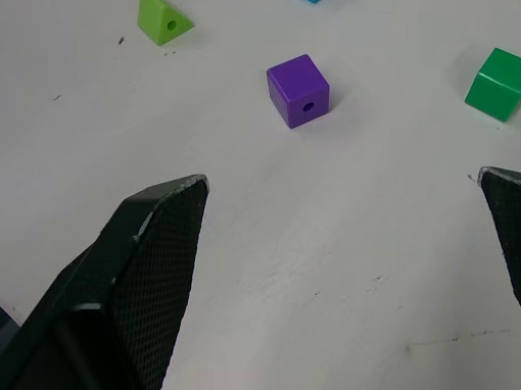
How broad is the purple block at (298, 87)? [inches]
about 1.3 in
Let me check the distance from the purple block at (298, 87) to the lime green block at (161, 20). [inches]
about 4.9 in
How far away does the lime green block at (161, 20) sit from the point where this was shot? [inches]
about 11.0 in
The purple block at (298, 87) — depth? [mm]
about 230 mm
